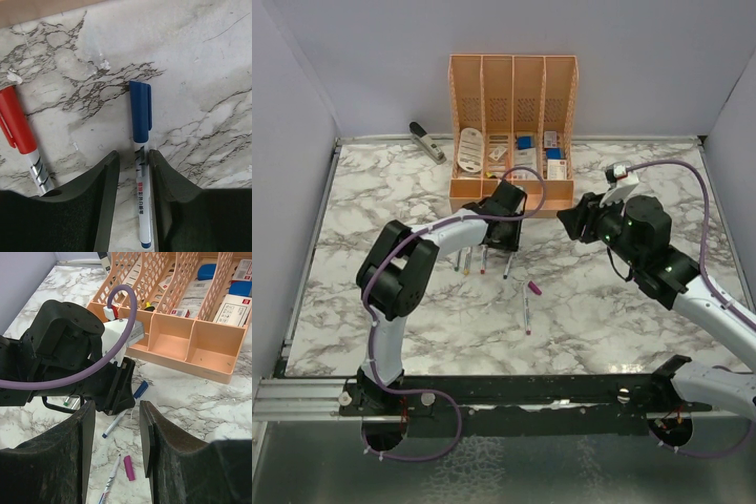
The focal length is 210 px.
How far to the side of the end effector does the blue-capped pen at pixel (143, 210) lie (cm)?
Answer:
0.6 cm right
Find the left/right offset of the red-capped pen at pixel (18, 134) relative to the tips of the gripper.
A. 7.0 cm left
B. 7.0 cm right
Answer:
A
